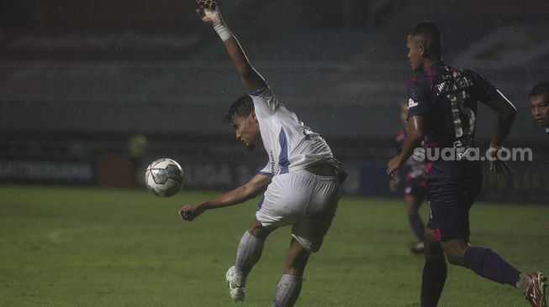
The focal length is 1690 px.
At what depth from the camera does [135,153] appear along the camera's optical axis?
4997 cm

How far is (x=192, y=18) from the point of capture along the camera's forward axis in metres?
52.1

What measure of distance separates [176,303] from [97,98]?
125ft

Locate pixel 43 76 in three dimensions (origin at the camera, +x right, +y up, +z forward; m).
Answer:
(-7.16, 2.38, 52.41)

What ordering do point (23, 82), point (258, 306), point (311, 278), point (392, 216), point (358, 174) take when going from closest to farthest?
point (258, 306)
point (311, 278)
point (392, 216)
point (358, 174)
point (23, 82)

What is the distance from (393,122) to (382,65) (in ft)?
8.49

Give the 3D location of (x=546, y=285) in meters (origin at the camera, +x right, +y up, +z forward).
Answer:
(1.70, -0.83, 10.60)

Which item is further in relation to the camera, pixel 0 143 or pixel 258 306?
pixel 0 143

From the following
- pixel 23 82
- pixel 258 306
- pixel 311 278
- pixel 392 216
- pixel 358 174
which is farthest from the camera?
pixel 23 82

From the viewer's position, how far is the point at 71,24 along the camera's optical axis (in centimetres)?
5475

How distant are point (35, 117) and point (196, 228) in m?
24.3

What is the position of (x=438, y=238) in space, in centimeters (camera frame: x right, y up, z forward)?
(112, -58, 1154)

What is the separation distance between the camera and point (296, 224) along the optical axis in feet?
39.9

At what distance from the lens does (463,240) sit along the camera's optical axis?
11383 millimetres

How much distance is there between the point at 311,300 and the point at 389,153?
30.7 m

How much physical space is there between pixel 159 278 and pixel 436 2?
2325cm

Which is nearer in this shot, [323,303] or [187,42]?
[323,303]

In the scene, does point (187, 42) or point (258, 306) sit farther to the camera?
point (187, 42)

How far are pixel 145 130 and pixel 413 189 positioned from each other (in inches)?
1189

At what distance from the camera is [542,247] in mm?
24047

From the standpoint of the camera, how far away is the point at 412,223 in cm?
2220

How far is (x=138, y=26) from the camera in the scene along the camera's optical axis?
53.0 metres

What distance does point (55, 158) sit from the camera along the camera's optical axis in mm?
48969
